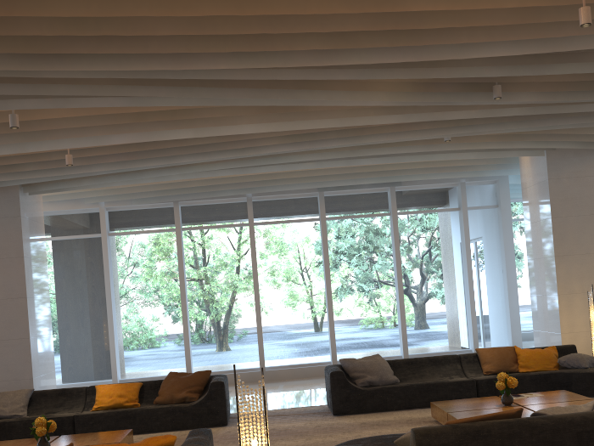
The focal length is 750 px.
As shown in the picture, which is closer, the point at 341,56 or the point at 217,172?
the point at 341,56

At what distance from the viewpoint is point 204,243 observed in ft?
47.5

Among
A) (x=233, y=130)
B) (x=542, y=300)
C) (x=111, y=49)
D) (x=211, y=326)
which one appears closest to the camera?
(x=111, y=49)

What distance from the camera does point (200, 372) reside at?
9.96 metres

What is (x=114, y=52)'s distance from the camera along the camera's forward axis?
6019 millimetres

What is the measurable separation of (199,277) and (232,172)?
3373mm

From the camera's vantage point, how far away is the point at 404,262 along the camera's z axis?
1461cm

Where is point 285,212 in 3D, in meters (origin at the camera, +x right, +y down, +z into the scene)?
(-0.22, -0.19, 14.60)

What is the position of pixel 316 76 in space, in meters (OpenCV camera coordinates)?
(0.18, -1.30, 6.86)

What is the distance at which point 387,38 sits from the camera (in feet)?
20.9

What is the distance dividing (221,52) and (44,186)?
6556mm

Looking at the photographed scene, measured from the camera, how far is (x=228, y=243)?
14491mm

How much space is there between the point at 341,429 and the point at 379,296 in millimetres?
6242

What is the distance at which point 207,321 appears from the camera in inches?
564

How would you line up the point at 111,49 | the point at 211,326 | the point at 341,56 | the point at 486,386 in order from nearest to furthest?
the point at 111,49 → the point at 341,56 → the point at 486,386 → the point at 211,326

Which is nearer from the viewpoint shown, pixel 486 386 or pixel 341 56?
pixel 341 56

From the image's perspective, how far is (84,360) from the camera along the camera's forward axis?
14152mm

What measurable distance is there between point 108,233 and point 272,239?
10.2 ft

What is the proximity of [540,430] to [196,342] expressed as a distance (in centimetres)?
984

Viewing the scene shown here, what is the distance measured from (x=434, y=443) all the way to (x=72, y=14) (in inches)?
159

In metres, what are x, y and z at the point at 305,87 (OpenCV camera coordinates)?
(0.09, -1.32, 7.48)

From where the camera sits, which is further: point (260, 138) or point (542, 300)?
point (542, 300)

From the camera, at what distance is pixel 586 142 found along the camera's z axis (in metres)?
11.8
